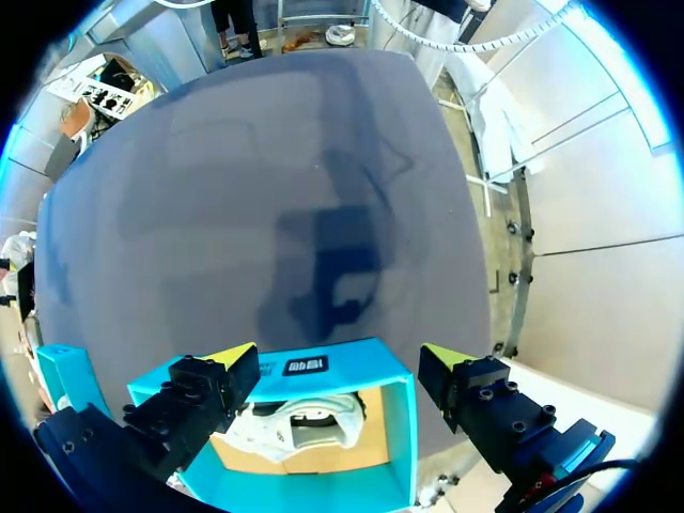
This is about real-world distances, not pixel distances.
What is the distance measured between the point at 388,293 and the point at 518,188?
1709 mm

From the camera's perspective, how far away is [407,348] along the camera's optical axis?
34.3cm

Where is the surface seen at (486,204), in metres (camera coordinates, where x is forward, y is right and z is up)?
(1.217, 0.952, 0.372)

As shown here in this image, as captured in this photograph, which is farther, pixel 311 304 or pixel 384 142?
pixel 384 142

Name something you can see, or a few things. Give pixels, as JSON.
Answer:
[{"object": "white shoe", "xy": [294, 417]}]

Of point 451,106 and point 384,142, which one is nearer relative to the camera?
point 384,142

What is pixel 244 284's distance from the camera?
32.8 cm

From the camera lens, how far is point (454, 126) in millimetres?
1239

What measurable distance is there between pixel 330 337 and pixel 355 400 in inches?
4.20

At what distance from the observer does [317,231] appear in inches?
13.49

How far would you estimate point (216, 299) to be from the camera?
32.2cm

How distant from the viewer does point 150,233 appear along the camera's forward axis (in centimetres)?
31.6

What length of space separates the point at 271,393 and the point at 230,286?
194 millimetres

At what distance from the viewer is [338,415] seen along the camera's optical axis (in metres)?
0.228

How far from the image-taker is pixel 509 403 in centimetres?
4.5

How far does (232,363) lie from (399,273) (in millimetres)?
303

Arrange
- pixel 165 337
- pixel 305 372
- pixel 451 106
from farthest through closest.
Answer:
1. pixel 451 106
2. pixel 165 337
3. pixel 305 372

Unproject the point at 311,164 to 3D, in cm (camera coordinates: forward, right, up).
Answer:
(34.9, -4.8, 16.2)
